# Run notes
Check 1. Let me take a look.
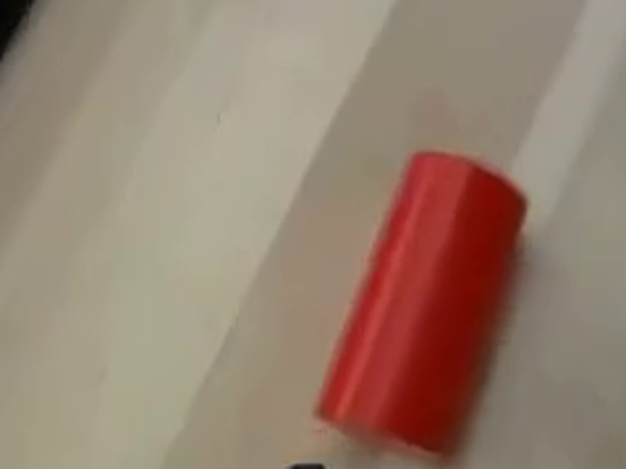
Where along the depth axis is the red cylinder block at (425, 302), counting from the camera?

About 16.7 cm from the camera.

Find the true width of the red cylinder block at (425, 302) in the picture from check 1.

It's about 3.0 cm across.

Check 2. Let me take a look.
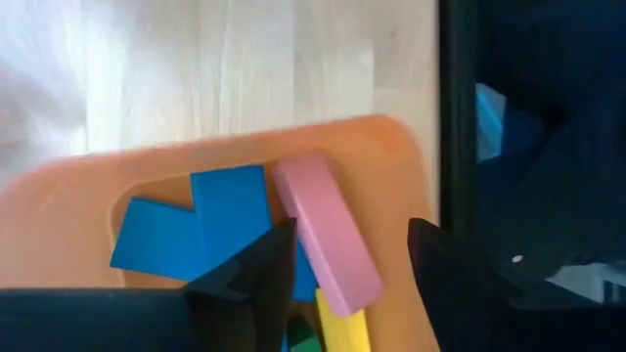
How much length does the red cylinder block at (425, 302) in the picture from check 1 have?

It measures roughly 6.0 cm.

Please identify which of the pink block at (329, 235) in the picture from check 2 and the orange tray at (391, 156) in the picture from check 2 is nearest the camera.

The pink block sits closer.

